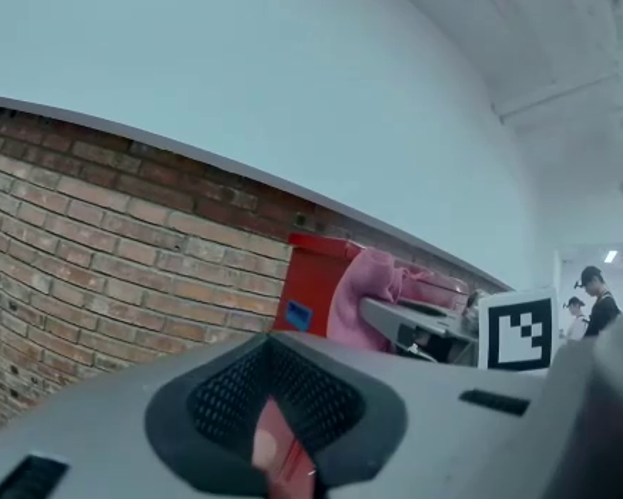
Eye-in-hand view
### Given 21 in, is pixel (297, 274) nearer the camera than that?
Yes

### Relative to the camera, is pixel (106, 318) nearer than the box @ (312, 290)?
No

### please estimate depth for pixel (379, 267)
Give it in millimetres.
Approximately 249 mm

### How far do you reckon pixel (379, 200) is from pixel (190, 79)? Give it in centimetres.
Approximately 63.8 cm

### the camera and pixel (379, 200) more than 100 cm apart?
No

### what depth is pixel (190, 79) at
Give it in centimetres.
Approximately 37.6 cm

